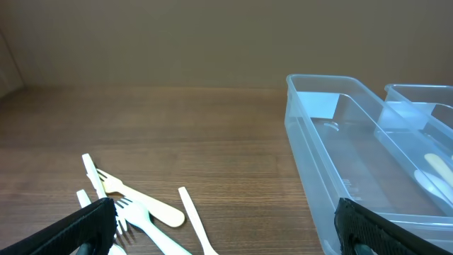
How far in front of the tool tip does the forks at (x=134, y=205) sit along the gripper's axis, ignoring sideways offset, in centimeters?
About 13.6 cm.
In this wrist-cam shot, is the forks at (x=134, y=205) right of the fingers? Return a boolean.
False
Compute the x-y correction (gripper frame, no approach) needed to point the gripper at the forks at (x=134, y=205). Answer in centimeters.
Left 11.1 cm, then down 13.4 cm.
